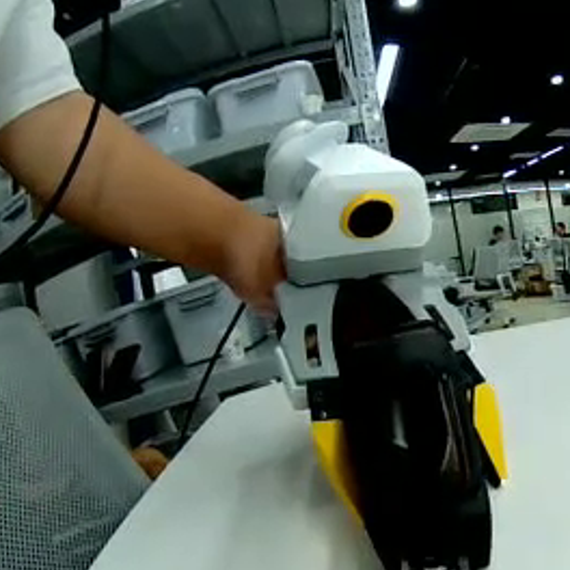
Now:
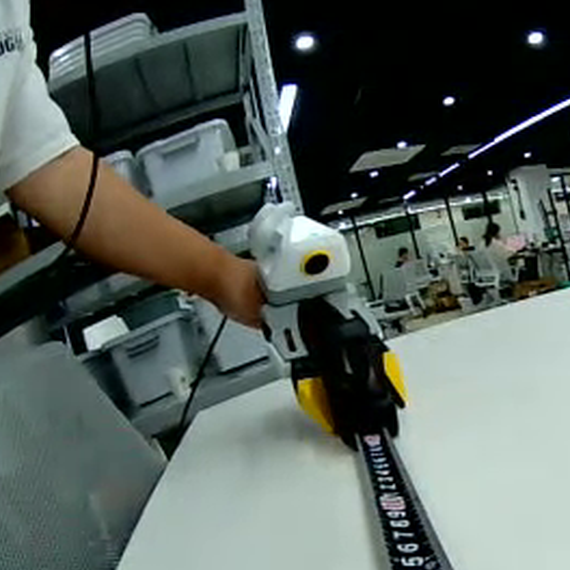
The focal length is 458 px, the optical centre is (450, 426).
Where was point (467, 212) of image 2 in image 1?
[566, 198]
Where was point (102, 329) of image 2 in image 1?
[170, 275]
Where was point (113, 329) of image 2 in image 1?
[174, 278]
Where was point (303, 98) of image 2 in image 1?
[404, 60]
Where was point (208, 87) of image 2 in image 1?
[296, 30]
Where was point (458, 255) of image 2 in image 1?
[555, 241]
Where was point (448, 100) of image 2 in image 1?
[555, 78]
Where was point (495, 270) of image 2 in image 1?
out of view
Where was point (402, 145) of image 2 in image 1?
[506, 121]
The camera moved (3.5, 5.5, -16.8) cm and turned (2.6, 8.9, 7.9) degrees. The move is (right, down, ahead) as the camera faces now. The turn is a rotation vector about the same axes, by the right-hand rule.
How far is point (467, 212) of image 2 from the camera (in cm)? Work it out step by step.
In image 1: (566, 198)
Lens distortion: too large to triangulate
Estimated depth ≈ 544.3 cm
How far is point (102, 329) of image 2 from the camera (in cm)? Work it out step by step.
In image 1: (170, 275)
Lens distortion: too large to triangulate
Estimated depth ≈ 226.8 cm
